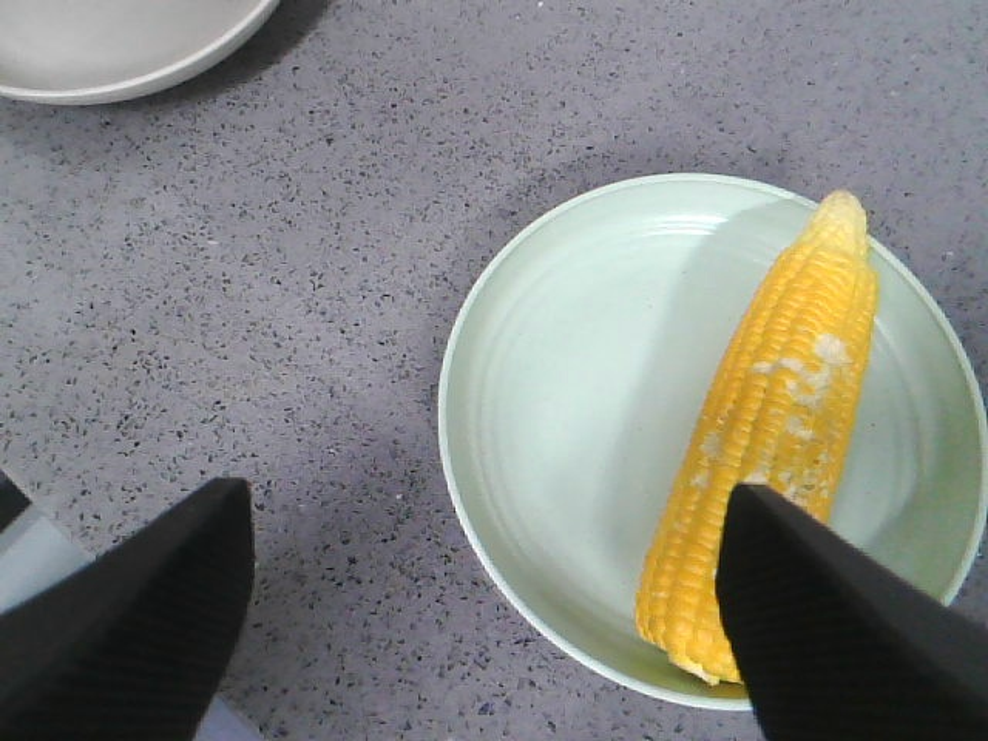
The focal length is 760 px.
Should you shift left or right to be lined up with the corn?
[A] left
[B] right
Answer: [B] right
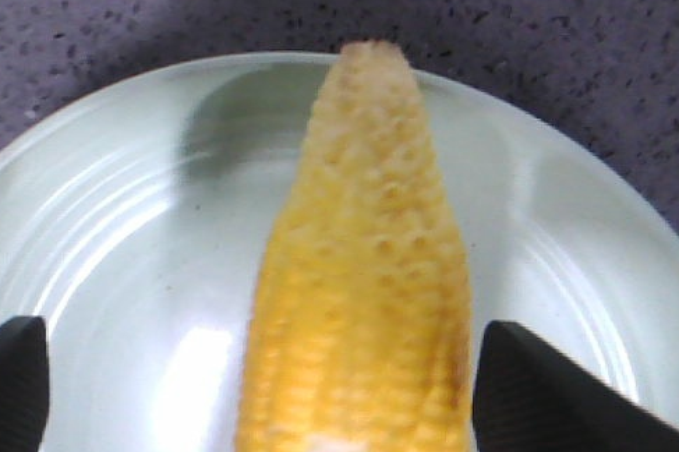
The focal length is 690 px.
Should you shift left or right to be lined up with the corn?
[A] right
[B] left
Answer: [A] right
